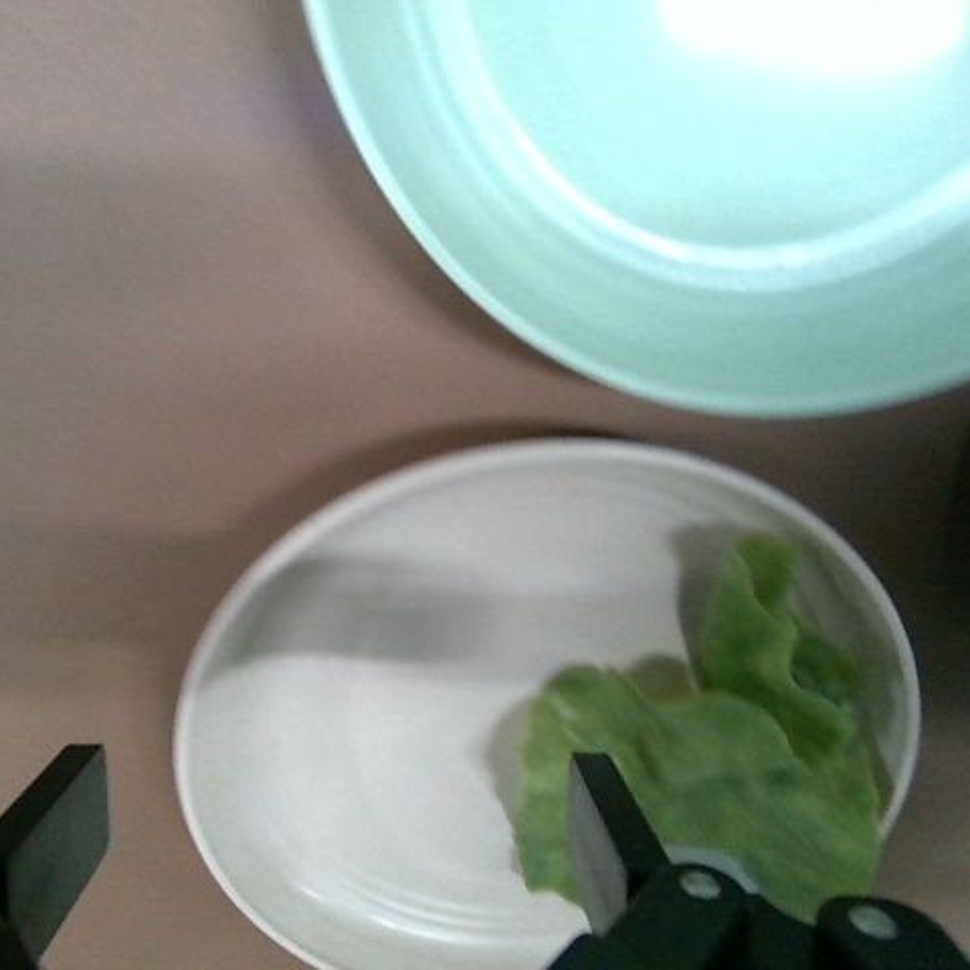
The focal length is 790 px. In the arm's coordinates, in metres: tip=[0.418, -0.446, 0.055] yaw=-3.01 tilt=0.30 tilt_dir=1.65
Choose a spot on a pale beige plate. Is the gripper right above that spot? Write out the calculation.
Pale beige plate: at (382, 708)
Going straight down, the gripper lands at: (352, 643)
Offset right in the image ≈ 0.007 m
Offset up in the image ≈ -0.023 m
Image right, in the arm's axes = (cos(yaw), sin(yaw)) = (cos(-3.01), sin(-3.01)) = (-0.991, -0.131)
Image up, in the arm's axes = (-sin(yaw), cos(yaw)) = (0.131, -0.991)
Move = offset right × image right + offset up × image up = 0.007 × (-0.991, -0.131) + (-0.023) × (0.131, -0.991) = (-0.010, 0.022) m
New position = tip + move = (0.418, -0.446) + (-0.010, 0.022) = (0.408, -0.424) m
Length of the move = √((-0.010)² + 0.022²) = 0.024 m
Lined up (within 0.02 m)? 0.024 ≥ 0.02, so no
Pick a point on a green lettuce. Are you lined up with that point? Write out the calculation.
Green lettuce: at (746, 750)
Going straight down, the gripper lands at: (352, 643)
Offset right in the image ≈ 0.103 m
Offset up in the image ≈ -0.022 m
Image right, in the arm's axes = (cos(yaw), sin(yaw)) = (cos(-3.01), sin(-3.01)) = (-0.991, -0.131)
Image up, in the arm's axes = (-sin(yaw), cos(yaw)) = (0.131, -0.991)
Move = offset right × image right + offset up × image up = 0.103 × (-0.991, -0.131) + (-0.022) × (0.131, -0.991) = (-0.105, 0.008) m
New position = tip + move = (0.418, -0.446) + (-0.105, 0.008) = (0.313, -0.438) m
Length of the move = √((-0.105)² + 0.008²) = 0.105 m
Lined up (within 0.02 m)? 0.105 ≥ 0.02, so no
